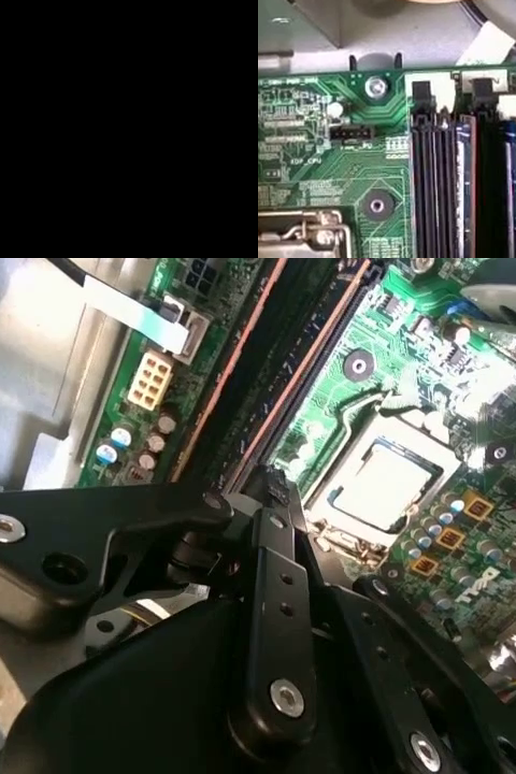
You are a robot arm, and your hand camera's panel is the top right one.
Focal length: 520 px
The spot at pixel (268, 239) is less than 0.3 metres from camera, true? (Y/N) Y
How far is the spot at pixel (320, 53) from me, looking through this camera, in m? It's roughly 0.194 metres from the lens.
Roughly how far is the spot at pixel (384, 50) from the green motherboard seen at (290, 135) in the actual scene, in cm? About 4.7 centimetres.
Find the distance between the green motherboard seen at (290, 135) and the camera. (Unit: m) Somewhere near 0.190 metres.
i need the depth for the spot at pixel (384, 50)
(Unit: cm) 19.5 centimetres from the camera.
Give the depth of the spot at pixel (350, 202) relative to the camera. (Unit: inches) 7.5 inches, roughly.
